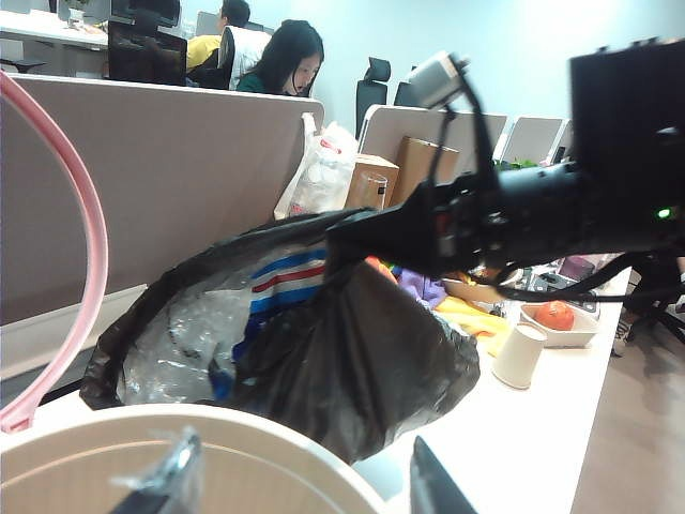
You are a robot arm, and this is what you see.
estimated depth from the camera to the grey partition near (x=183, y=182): 772mm
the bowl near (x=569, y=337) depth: 1030mm
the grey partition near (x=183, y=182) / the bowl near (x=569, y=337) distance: 824mm
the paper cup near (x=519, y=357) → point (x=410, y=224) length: 640mm
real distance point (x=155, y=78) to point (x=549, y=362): 3064mm
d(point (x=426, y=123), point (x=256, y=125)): 755mm
